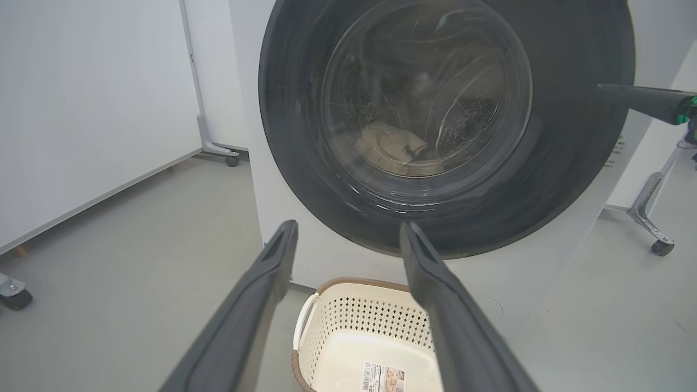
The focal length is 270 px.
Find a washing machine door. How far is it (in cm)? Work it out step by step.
Position in the image: (566, 152)
Edge pixels: (263, 129), (621, 129)
Apparent span = 621 - 263 = 358 px
Physical span ≈ 46.7 cm
Distance from the camera = focal length * physical span / apparent span = 270 * 46.7 / 358 = 35.2 cm
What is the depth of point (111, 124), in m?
0.90
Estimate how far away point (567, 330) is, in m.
0.61
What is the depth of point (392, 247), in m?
0.47
